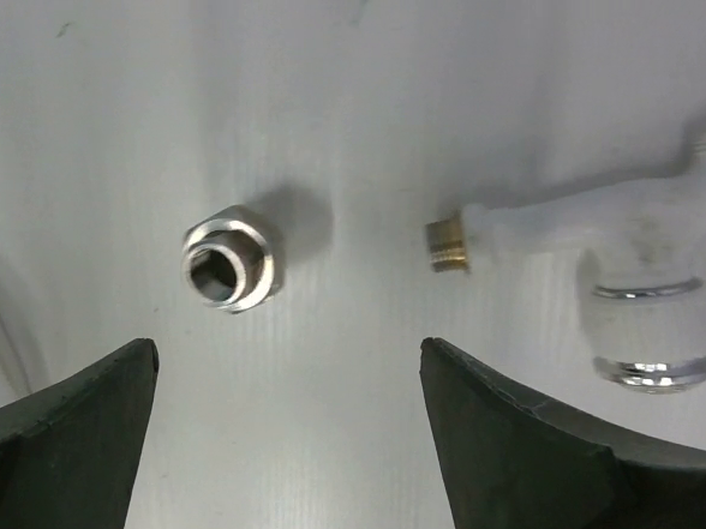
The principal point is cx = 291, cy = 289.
Locate the brass threaded stub in 3D relative to the camera. Output x, y, z in cm, where the axes are x right, y down, z forward.

[5.6, -2.1, 18.9]

Give the position of the silver fitting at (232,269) in the camera frame (x right, y down, z forward), in cm.

[-2.2, -0.8, 19.6]

